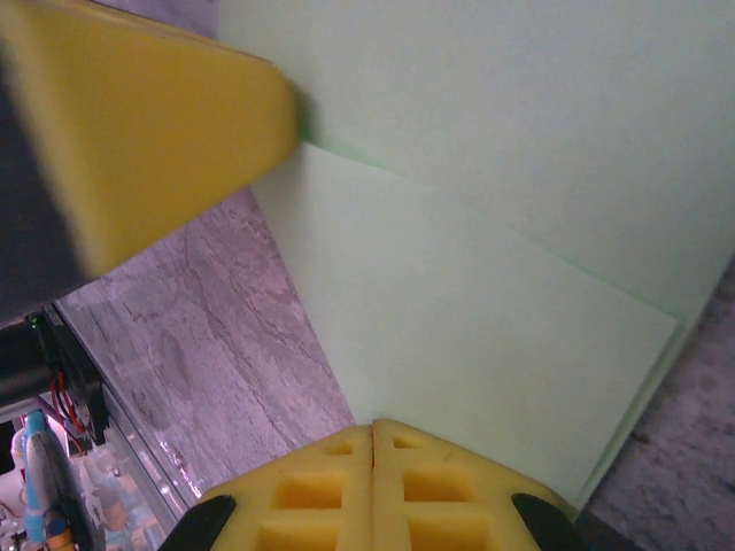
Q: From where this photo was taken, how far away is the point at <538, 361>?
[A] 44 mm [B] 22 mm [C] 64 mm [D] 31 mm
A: C
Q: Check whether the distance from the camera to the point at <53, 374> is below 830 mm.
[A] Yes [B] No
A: A
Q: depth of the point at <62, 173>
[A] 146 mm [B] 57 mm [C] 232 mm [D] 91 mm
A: B
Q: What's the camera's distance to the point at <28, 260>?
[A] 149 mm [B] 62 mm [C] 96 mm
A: B
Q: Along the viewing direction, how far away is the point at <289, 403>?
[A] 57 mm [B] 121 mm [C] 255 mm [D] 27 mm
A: B
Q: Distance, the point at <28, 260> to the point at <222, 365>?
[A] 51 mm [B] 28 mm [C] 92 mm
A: C
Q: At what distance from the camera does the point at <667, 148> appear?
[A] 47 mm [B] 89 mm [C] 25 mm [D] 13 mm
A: A
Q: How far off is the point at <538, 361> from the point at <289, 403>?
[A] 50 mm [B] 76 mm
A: B
